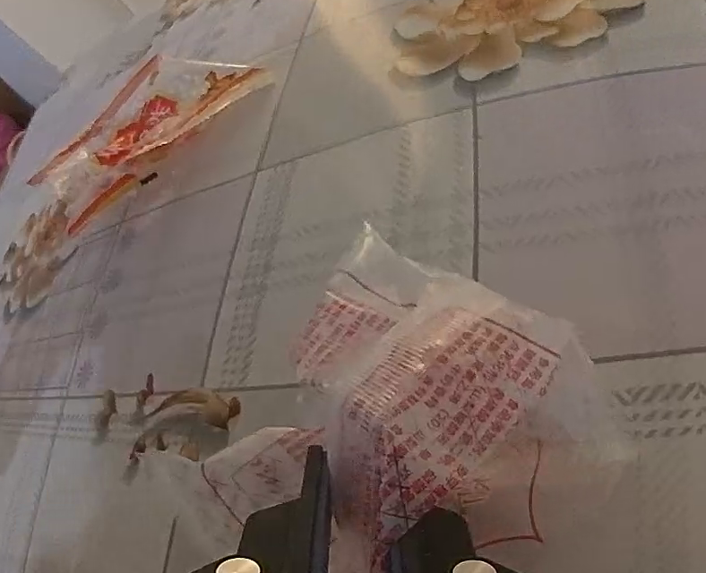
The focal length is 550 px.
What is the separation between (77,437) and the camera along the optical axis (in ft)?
0.707

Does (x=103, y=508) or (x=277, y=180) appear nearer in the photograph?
(x=103, y=508)

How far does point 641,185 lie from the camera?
0.140 metres

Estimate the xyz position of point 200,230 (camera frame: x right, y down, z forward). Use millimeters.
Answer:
(-67, -25, 236)

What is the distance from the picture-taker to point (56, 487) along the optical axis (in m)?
0.208

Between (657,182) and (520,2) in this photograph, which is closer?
(657,182)

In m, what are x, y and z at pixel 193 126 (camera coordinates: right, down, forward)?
(-0.079, -0.081, 0.262)

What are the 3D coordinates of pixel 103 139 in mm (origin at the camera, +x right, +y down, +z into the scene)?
(-158, -96, 319)

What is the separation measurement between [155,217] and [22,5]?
1.041 meters

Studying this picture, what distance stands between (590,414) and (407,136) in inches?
5.03

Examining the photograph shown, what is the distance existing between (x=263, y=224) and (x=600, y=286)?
0.130 metres

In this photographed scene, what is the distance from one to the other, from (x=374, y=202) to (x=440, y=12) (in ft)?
0.357

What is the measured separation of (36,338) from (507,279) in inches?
10.14

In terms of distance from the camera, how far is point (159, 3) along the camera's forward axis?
0.480m

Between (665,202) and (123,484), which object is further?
(123,484)

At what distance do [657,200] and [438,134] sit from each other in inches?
3.22

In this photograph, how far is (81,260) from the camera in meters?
0.286

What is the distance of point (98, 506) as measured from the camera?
0.189 meters

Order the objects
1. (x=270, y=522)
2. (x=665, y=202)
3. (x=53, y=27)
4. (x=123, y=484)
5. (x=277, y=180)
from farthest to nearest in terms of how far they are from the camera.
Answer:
1. (x=53, y=27)
2. (x=277, y=180)
3. (x=123, y=484)
4. (x=665, y=202)
5. (x=270, y=522)

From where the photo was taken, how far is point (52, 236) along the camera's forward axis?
1.077 ft

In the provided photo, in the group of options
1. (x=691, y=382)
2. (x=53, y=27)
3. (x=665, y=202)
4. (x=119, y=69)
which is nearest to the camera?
(x=691, y=382)

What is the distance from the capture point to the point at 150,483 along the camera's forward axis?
0.180 meters

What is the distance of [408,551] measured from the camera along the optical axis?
8.1cm
